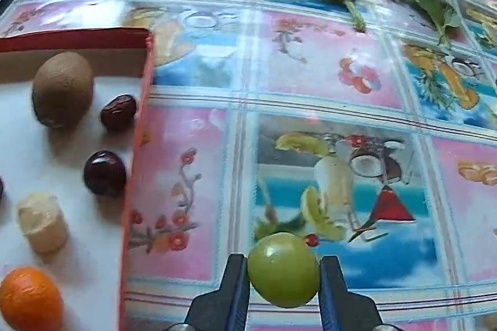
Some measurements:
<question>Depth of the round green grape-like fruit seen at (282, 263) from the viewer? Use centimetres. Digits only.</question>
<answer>11.3</answer>
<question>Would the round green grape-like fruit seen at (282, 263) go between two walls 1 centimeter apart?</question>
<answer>No.</answer>
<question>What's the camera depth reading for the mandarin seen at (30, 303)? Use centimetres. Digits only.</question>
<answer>12.7</answer>
